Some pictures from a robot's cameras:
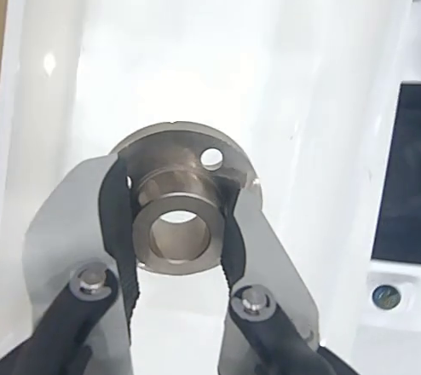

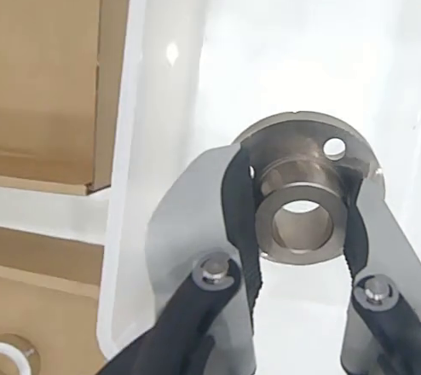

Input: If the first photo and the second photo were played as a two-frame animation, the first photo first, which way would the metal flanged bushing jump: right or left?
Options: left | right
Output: right
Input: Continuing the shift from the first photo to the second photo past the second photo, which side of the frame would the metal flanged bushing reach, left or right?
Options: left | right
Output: right
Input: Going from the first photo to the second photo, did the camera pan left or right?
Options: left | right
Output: left
